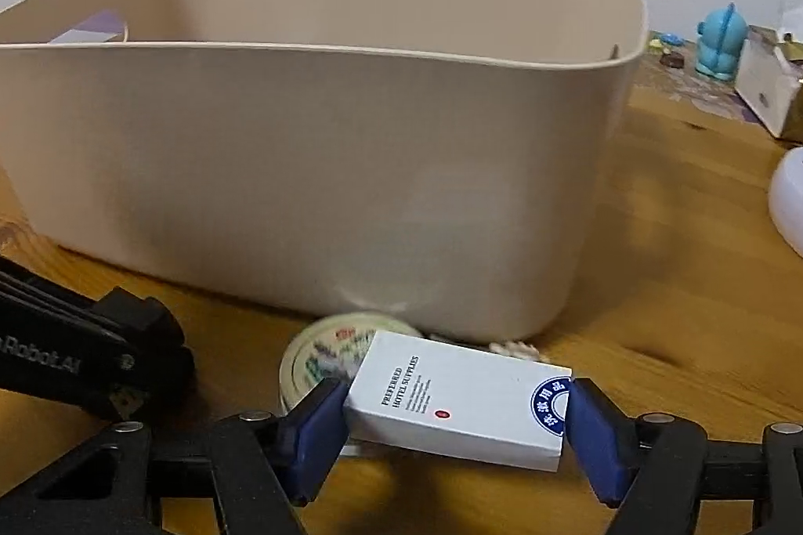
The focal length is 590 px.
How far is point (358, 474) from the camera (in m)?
0.180
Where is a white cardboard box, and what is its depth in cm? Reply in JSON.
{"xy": [417, 393], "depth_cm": 13.4}
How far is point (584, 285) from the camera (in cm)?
26.0
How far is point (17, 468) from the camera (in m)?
0.159
